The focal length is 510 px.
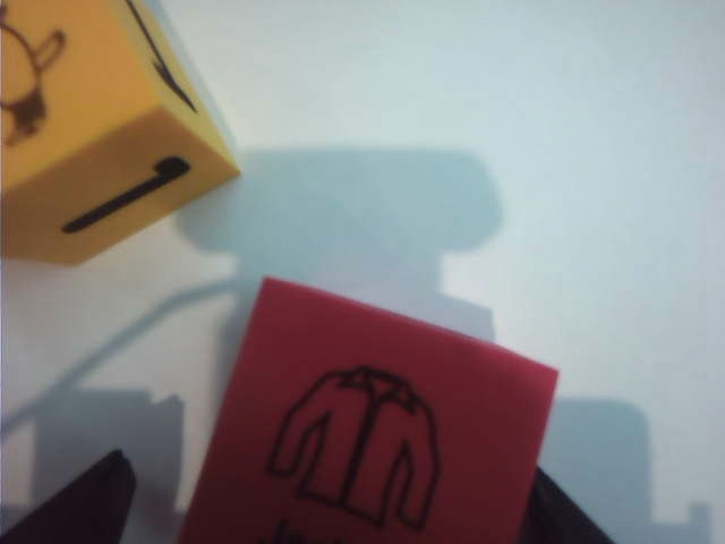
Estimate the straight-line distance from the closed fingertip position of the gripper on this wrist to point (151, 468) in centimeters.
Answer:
6.2

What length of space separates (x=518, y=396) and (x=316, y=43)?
0.11 m

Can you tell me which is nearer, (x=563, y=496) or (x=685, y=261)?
(x=563, y=496)

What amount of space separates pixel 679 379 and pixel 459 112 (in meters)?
0.09

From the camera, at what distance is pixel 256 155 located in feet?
0.45

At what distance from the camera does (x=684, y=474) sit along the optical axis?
0.417 feet

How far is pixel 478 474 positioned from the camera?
80 millimetres

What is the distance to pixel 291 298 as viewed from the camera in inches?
3.30

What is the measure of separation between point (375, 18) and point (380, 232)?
0.06m

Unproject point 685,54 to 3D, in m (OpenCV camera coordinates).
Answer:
(0.083, -0.056, 0.135)

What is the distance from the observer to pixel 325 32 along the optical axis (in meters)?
0.14

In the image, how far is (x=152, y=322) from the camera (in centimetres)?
13.6

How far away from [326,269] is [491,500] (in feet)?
0.24

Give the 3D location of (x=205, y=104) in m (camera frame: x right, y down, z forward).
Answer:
(-0.044, -0.045, 0.140)

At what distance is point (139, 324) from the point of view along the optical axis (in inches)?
5.37

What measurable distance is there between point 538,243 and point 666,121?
46 mm

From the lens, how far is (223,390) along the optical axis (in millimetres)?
134

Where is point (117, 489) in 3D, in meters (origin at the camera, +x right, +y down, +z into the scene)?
(-0.045, 0.039, 0.092)

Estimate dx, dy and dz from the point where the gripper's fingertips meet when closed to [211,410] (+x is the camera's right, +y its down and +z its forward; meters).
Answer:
(-0.032, -0.001, 0.038)

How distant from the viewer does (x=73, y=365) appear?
5.38 inches

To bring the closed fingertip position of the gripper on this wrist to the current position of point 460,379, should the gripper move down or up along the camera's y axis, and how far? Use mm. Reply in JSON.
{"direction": "up", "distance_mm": 20}

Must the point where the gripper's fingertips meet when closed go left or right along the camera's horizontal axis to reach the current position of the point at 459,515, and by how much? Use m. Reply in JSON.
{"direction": "right", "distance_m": 0.023}

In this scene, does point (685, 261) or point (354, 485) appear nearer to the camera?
point (354, 485)

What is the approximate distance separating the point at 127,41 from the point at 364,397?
0.07m

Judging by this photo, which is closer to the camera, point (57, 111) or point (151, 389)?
point (57, 111)
